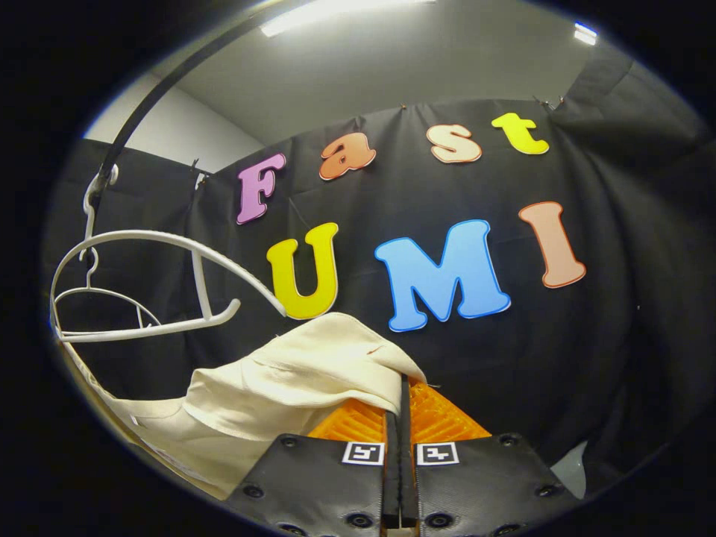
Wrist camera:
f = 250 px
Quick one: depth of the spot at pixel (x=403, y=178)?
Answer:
0.697 m.
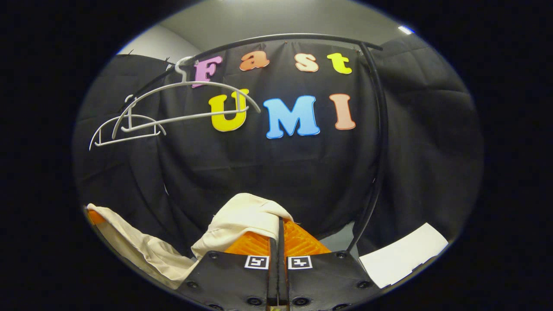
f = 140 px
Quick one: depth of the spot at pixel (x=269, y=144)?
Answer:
0.857 m.
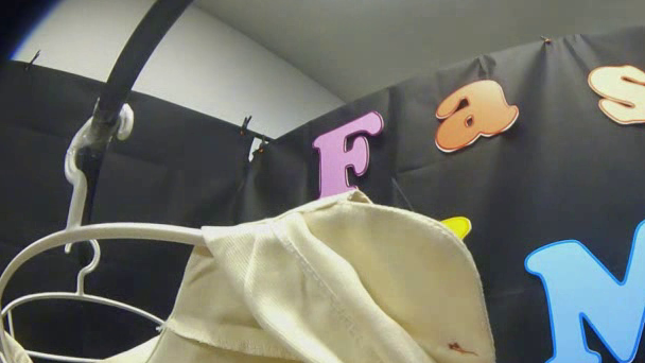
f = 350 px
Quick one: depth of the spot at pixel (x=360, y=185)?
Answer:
0.922 m.
